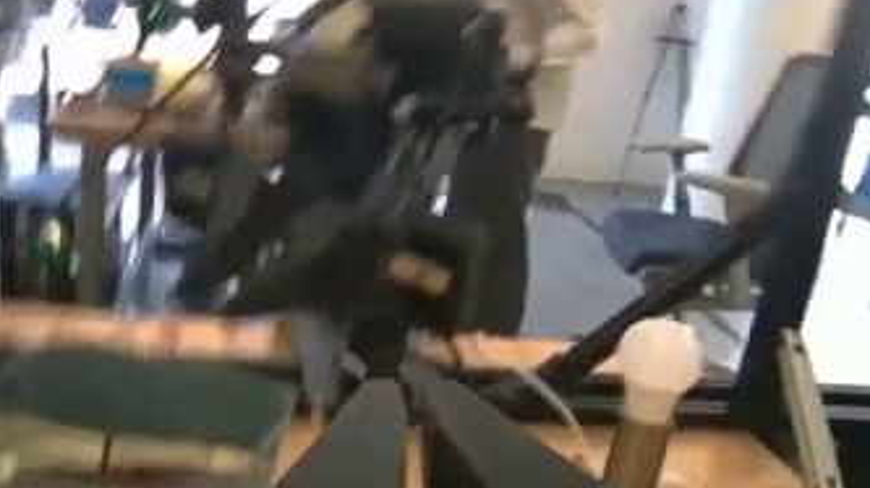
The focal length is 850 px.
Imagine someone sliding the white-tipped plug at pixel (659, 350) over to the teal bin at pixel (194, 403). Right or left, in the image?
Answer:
Left
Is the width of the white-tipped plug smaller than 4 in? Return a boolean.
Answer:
True
